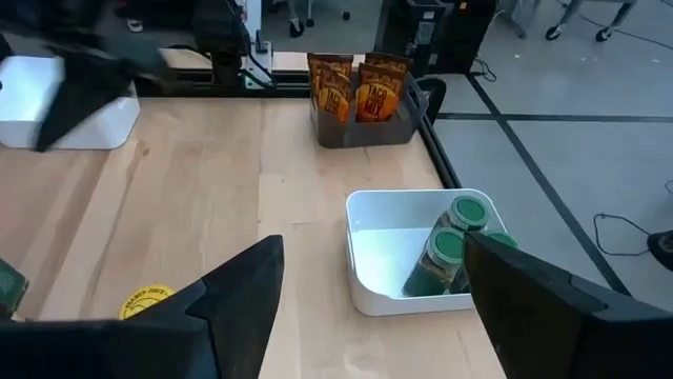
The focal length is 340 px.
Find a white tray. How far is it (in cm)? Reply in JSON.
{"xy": [391, 216], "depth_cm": 47.2}
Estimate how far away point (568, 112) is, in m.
2.382
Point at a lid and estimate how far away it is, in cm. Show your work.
Pixel: (468, 208)
Edge pixels: (453, 201), (487, 220)
Size in pixels = √((487 − 453)² + (220 − 201)²) = 39 px
Real size ≈ 4.3 cm
Distance = focal length × real size ÷ size in pixels = 340 × 4.3 ÷ 39 = 37.5 cm
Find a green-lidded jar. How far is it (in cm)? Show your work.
Pixel: (440, 261)
Edge pixels: (420, 256), (453, 273)
Size in pixels = √((453 − 420)² + (273 − 256)²) = 37 px
Real size ≈ 3.7 cm
Distance = focal length × real size ÷ size in pixels = 340 × 3.7 ÷ 37 = 34.0 cm
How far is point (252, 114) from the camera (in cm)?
64.4
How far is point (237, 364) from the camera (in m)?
0.070
